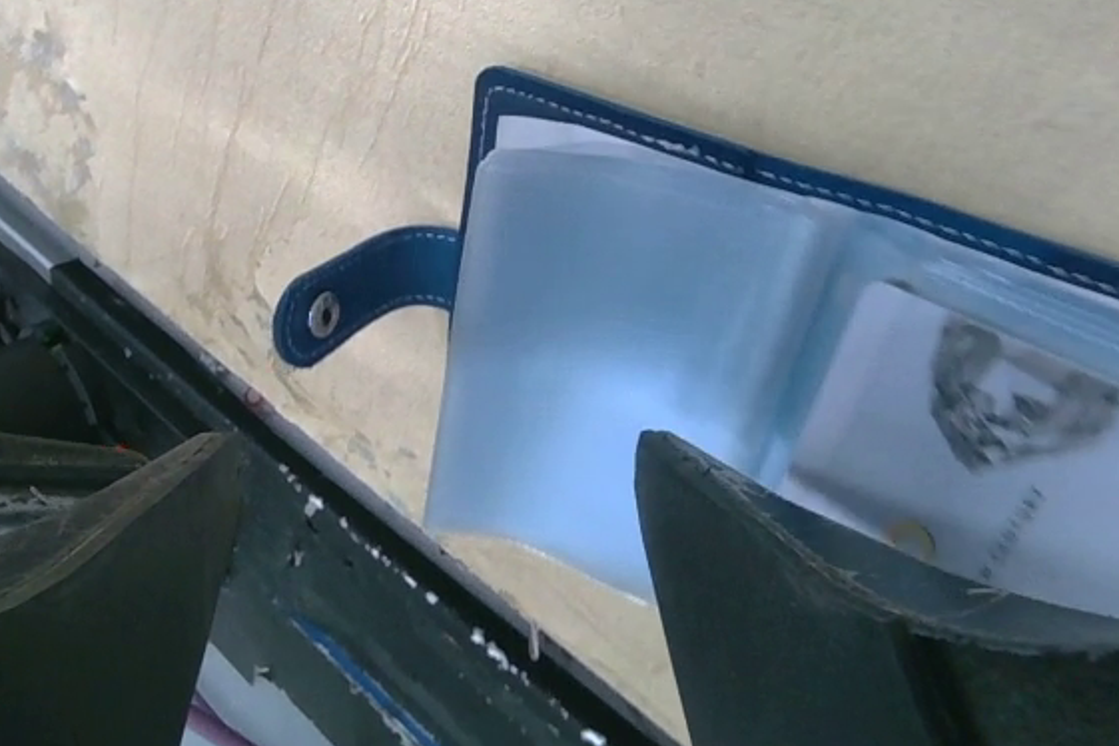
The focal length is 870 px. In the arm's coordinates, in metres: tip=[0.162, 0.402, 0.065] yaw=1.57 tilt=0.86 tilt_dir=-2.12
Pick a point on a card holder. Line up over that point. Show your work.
Card holder: at (657, 322)
Where the gripper would land: (562, 383)
Error right in the picture: about 0.017 m
Error up in the picture: about 0.017 m
Picture right, in the arm's axes = (cos(yaw), sin(yaw)) = (cos(1.57), sin(1.57)) = (0.001, 1.000)
Picture up, in the arm's axes = (-sin(yaw), cos(yaw)) = (-1.000, 0.001)
Move = error right * picture right + error up * picture up = 0.017 * (0.001, 1.000) + 0.017 * (-1.000, 0.001) = (-0.017, 0.017) m
Goal = tip + move = (0.162, 0.402) + (-0.017, 0.017) = (0.145, 0.419) m
Distance to move = sqrt((-0.017)^2 + 0.017^2) = 0.024 m
Lined up before the move (within 0.02 m)? 0.024 >= 0.02, so no
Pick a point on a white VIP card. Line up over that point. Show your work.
White VIP card: at (980, 453)
Where the gripper would land: (562, 383)
Error right in the picture: about 0.071 m
Error up in the picture: about 0.012 m, ignoring height (the point only appears below the landing spot because of the viewpoint)
Picture right, in the arm's axes = (cos(yaw), sin(yaw)) = (cos(1.57), sin(1.57)) = (0.001, 1.000)
Picture up, in the arm's axes = (-sin(yaw), cos(yaw)) = (-1.000, 0.001)
Move = error right * picture right + error up * picture up = 0.071 * (0.001, 1.000) + 0.012 * (-1.000, 0.001) = (-0.012, 0.071) m
Goal = tip + move = (0.162, 0.402) + (-0.012, 0.071) = (0.150, 0.473) m
Distance to move = sqrt((-0.012)^2 + 0.071^2) = 0.072 m
Lined up before the move (within 0.02 m)? 0.072 >= 0.02, so no
